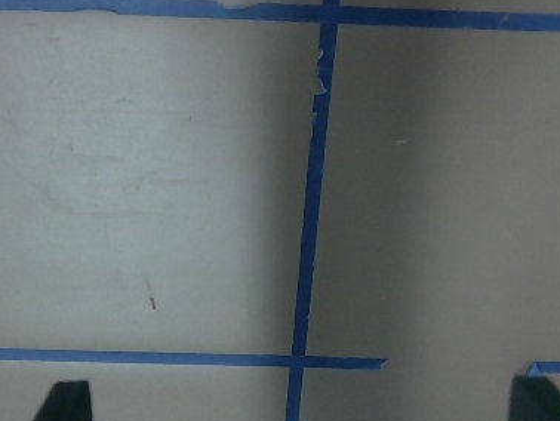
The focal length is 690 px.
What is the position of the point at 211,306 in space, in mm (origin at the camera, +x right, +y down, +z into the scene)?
(-47, 65, 467)

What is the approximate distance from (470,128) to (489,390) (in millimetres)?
201

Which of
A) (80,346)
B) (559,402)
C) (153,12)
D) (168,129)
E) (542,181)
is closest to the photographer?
(559,402)

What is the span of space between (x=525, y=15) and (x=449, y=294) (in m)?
0.18

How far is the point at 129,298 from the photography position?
461 millimetres

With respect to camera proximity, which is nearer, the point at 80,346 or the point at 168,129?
the point at 168,129

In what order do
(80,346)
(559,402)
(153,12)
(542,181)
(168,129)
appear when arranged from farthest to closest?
(80,346) → (542,181) → (168,129) → (153,12) → (559,402)

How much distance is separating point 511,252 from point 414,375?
4.43 inches

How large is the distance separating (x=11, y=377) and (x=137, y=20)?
268 mm

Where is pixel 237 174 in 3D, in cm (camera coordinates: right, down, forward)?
(-2.6, -2.2, 43.0)

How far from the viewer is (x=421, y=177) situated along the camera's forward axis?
1.440 feet

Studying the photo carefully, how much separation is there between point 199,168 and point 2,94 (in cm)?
12.4

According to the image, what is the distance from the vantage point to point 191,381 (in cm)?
49.2

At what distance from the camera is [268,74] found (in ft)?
1.34

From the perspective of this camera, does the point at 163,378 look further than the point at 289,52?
Yes

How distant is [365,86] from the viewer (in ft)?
1.36

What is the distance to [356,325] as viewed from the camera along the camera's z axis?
1.575 ft

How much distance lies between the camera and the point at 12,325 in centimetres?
46.5

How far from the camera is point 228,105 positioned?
1.356 ft

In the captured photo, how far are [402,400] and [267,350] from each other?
109mm

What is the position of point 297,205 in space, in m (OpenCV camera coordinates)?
(0.011, -0.003, 0.441)

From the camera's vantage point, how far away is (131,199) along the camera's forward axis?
0.43 metres
